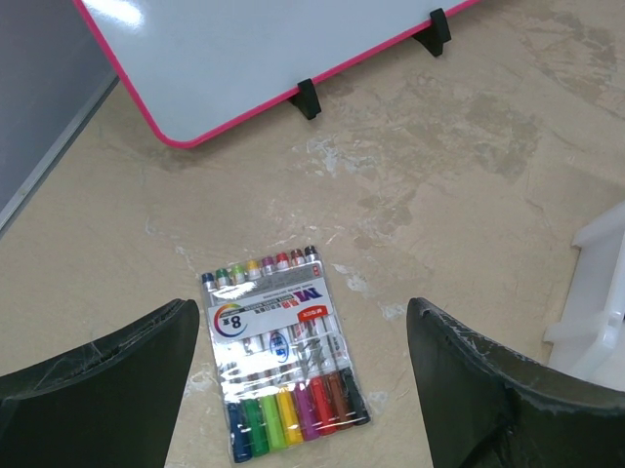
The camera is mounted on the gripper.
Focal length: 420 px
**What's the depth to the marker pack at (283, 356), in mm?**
approximately 310 millimetres

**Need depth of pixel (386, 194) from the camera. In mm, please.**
approximately 372 millimetres

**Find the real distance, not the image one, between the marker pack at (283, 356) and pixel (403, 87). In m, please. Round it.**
approximately 0.28 metres

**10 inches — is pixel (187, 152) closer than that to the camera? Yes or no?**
no

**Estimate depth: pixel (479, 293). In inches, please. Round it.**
approximately 13 inches

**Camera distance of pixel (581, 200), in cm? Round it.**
approximately 37 centimetres

